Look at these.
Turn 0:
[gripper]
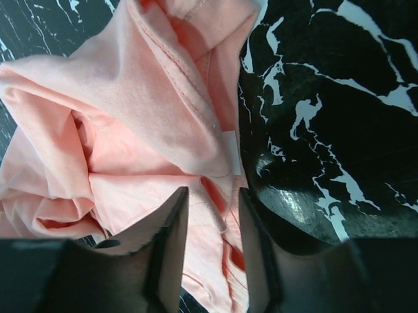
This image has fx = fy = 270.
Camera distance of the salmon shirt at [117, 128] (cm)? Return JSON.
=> {"result_cm": 21.1}
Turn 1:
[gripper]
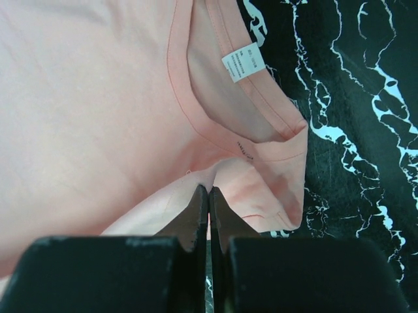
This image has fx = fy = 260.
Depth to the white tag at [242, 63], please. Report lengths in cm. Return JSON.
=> {"result_cm": 22.9}
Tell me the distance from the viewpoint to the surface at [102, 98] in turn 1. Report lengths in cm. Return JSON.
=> {"result_cm": 28.0}
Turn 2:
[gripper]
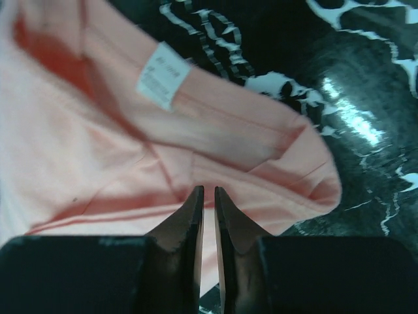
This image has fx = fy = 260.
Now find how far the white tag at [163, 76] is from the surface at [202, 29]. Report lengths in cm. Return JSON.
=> {"result_cm": 3.2}
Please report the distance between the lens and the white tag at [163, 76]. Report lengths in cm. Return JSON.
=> {"result_cm": 14.1}
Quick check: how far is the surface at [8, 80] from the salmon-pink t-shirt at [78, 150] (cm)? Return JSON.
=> {"result_cm": 5.3}
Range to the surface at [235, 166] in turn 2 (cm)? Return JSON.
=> {"result_cm": 16.2}
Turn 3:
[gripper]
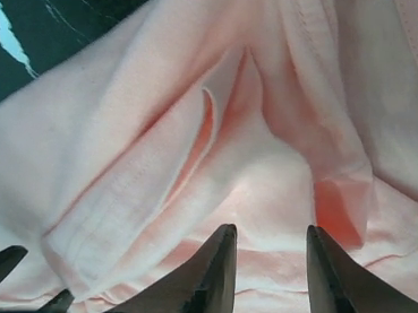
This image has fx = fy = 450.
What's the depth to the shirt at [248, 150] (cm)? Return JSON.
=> {"result_cm": 16.2}
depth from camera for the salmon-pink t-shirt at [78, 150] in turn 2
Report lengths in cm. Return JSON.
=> {"result_cm": 16.7}
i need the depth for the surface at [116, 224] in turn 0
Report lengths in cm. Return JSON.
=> {"result_cm": 28.4}
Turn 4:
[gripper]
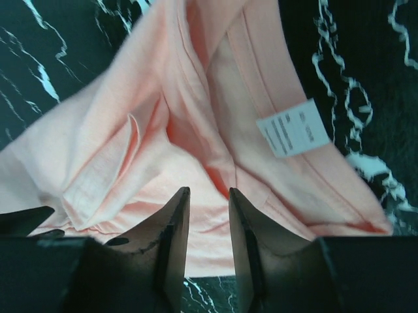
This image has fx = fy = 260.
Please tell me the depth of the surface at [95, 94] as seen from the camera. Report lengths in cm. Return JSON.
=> {"result_cm": 16.4}
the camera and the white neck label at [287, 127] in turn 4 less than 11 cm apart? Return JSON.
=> {"result": false}
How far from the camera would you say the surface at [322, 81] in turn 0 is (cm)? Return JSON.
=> {"result_cm": 10.5}
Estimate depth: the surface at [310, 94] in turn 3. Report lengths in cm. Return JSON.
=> {"result_cm": 14.8}
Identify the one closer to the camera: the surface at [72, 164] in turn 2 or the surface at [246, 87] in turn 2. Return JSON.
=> {"result": "surface at [246, 87] in turn 2"}
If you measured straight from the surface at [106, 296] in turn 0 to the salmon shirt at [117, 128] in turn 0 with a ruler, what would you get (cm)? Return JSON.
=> {"result_cm": 18.0}
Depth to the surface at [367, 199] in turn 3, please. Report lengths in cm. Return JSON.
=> {"result_cm": 16.6}
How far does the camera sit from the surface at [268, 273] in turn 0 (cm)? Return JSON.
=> {"result_cm": 6.2}
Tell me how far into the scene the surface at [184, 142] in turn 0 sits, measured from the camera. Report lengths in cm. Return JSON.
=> {"result_cm": 13.8}
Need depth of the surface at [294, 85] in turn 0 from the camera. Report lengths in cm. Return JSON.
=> {"result_cm": 11.4}
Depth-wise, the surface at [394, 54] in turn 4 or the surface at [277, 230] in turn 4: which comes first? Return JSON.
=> {"result": "surface at [277, 230] in turn 4"}
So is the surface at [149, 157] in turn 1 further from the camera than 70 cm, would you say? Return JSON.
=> {"result": false}
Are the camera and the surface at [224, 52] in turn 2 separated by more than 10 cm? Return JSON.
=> {"result": true}
